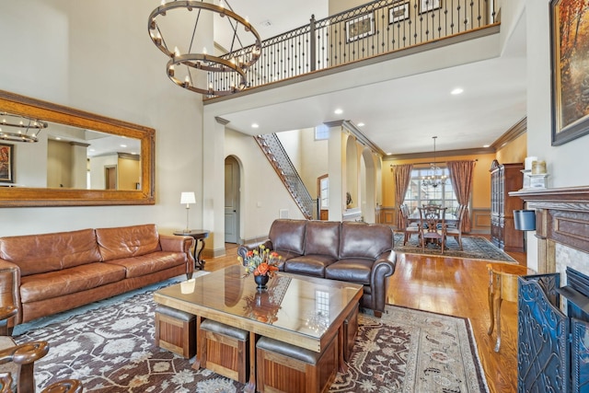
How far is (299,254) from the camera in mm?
3832

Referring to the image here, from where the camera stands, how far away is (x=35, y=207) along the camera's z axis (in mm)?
3260

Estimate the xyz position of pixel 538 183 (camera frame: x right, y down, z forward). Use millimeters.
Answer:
(1700, -90, 1808)

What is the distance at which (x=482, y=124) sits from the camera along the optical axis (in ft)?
20.3

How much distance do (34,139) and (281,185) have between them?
5950 millimetres

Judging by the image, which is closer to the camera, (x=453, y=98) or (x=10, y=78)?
(x=10, y=78)

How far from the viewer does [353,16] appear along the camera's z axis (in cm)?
436

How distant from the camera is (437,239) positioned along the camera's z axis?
6.79 m

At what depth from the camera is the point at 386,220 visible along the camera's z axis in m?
10.4

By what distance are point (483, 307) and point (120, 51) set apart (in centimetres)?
629

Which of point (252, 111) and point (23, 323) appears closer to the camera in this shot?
point (23, 323)

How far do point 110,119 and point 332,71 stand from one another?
11.7 feet

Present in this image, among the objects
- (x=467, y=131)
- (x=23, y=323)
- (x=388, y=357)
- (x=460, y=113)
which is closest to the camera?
(x=388, y=357)

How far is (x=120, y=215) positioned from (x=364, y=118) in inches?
196

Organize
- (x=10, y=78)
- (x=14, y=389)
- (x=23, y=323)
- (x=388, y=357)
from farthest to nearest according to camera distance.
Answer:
(x=10, y=78) > (x=23, y=323) > (x=388, y=357) > (x=14, y=389)

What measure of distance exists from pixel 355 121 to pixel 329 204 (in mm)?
1987

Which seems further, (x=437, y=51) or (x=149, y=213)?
(x=149, y=213)

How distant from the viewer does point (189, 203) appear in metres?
5.20

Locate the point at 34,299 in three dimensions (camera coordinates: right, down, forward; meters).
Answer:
(-2.50, 0.99, 2.49)

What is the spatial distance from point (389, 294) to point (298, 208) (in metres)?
6.03

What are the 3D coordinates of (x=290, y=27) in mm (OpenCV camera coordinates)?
(-115, -4692, 7199)

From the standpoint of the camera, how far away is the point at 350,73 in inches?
161

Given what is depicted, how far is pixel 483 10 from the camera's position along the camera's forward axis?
4520mm
